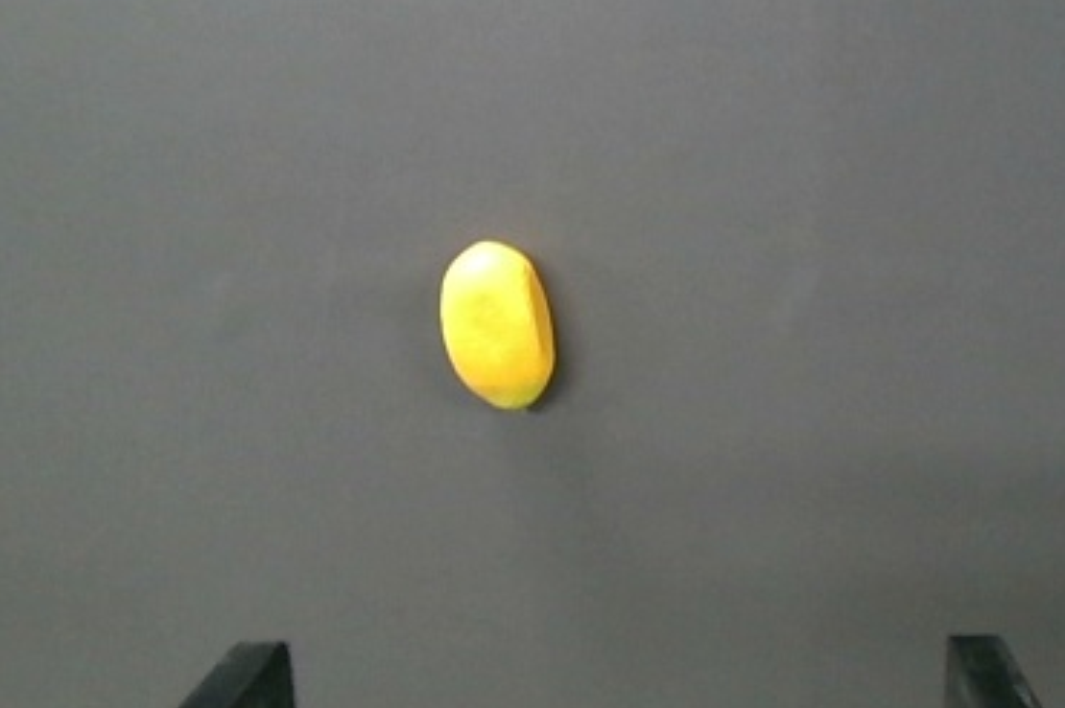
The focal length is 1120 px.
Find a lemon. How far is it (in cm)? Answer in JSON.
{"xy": [496, 312], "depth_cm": 54.4}
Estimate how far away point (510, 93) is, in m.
0.567
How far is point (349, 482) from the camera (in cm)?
59.7
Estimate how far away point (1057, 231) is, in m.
0.566
